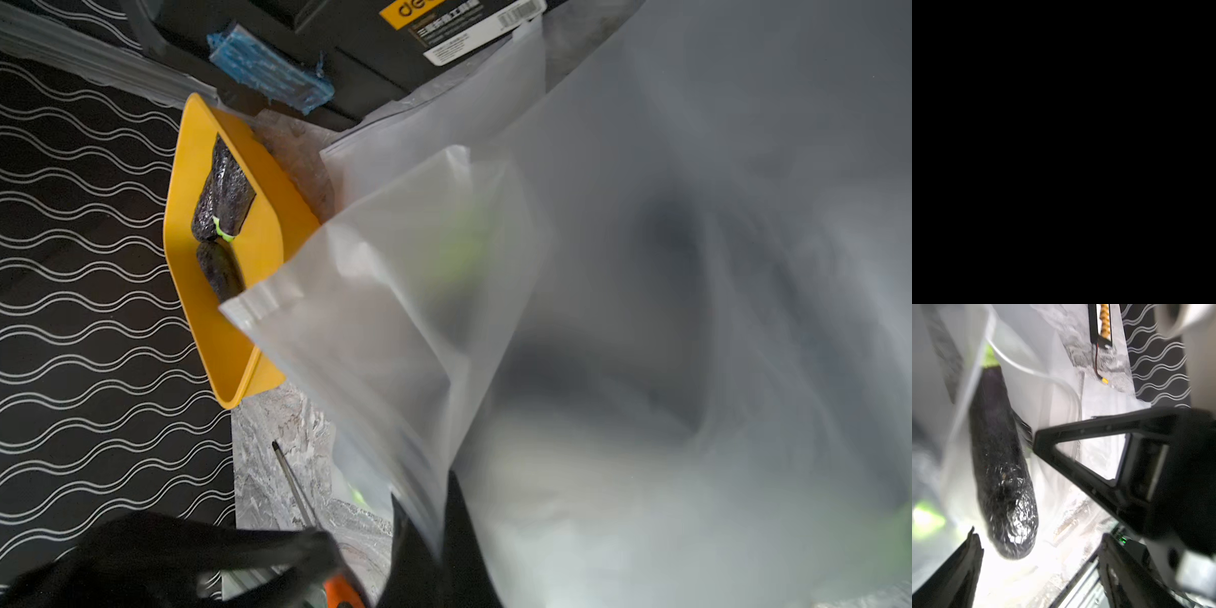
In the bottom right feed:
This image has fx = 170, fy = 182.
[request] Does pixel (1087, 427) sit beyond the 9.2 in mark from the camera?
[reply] nope
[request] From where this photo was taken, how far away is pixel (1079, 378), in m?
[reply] 0.382 m
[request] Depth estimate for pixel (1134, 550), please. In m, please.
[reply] 0.447 m
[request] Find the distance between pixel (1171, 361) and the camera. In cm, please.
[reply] 53.0 cm
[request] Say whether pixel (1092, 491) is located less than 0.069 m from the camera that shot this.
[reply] nope
